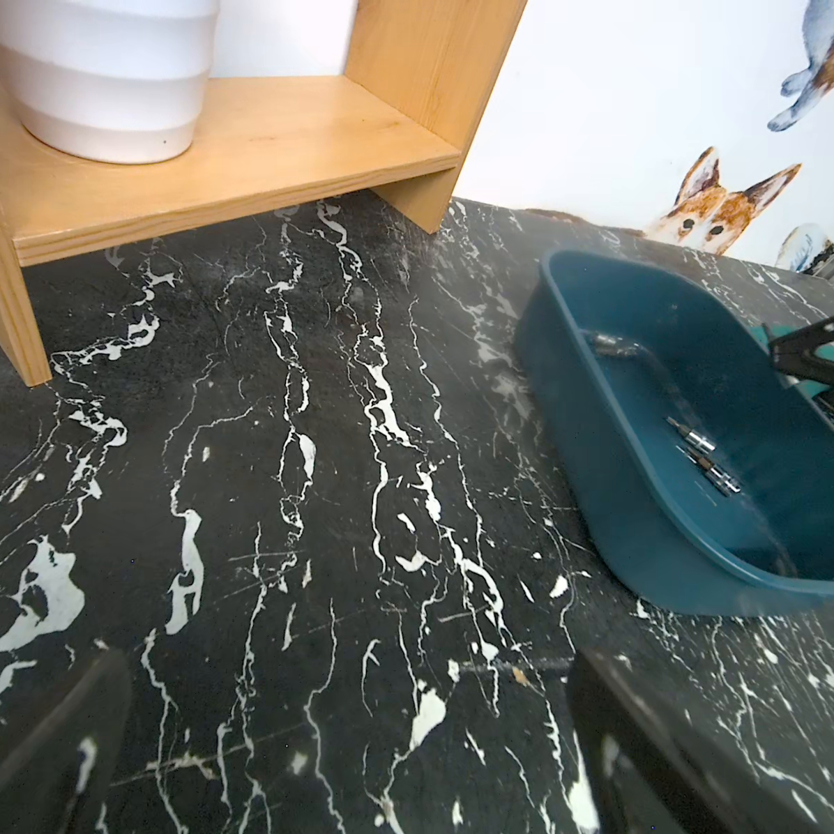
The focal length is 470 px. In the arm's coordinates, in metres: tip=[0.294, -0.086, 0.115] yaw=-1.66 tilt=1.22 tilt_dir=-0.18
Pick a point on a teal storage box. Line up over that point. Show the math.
Teal storage box: pixel (814, 535)
Where the gripper would land: (277, 758)
Offset right in the picture ≈ 0.304 m
Offset up in the picture ≈ 0.108 m
Picture right, in the arm's axes = (cos(yaw), sin(yaw)) = (cos(-1.66), sin(-1.66)) = (-0.089, -0.996)
Picture up, in the arm's axes = (-sin(yaw), cos(yaw)) = (0.996, -0.089)
Move = offset right × picture right + offset up × picture up = 0.304 × (-0.089, -0.996) + 0.108 × (0.996, -0.089) = (0.081, -0.312) m
Target = tip + move = (0.294, -0.086) + (0.081, -0.312) = (0.375, -0.398) m
Length of the move = √(0.081² + (-0.312)²) = 0.322 m
Already lined up (within 0.02 m)? 0.322 ≥ 0.02, so no
